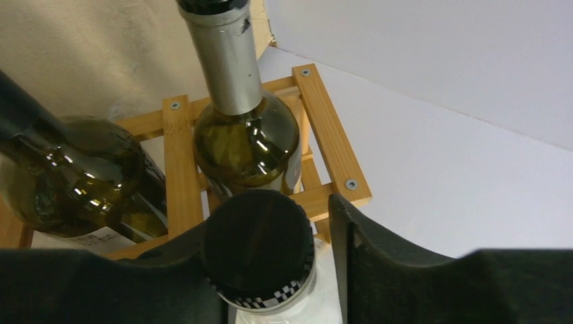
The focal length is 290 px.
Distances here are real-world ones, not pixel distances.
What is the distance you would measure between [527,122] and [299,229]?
46.4cm

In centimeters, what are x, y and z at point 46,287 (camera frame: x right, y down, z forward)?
(-2.7, 1.3, 3.2)

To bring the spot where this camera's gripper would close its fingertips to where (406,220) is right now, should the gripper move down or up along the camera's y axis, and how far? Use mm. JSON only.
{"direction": "down", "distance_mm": 60}

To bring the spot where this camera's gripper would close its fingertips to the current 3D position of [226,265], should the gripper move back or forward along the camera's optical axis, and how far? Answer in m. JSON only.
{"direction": "back", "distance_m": 0.066}

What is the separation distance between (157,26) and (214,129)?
0.17 meters

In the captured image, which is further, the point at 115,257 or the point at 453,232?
the point at 453,232

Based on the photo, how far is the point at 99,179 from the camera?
16.3cm

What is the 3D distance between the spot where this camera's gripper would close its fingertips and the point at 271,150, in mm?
46

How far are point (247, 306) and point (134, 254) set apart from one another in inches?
4.58

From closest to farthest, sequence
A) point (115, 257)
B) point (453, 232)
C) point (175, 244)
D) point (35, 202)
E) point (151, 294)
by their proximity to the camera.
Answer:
point (151, 294), point (175, 244), point (35, 202), point (115, 257), point (453, 232)

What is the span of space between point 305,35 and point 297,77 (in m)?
0.27

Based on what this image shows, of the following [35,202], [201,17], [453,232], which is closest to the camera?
[201,17]

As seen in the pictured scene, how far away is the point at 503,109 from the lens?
0.41 metres

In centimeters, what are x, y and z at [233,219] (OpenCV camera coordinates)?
(-1.9, 1.7, 9.5)

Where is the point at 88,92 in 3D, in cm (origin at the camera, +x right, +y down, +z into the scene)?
(-16.9, -6.2, 24.1)

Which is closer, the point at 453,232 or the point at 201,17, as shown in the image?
the point at 201,17

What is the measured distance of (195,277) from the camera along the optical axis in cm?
6.5

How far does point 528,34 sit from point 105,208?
1.327ft

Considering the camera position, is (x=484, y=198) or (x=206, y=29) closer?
(x=206, y=29)

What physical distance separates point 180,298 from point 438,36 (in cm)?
39.4

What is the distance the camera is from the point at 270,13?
44.9 cm

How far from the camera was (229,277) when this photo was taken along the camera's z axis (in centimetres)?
8.1

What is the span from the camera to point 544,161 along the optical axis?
16.43 inches

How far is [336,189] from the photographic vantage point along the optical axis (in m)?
0.19

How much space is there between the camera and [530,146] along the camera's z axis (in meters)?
0.43

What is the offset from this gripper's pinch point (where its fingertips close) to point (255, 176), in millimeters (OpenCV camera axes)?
(-22, -9, 40)

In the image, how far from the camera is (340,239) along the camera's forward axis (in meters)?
0.11
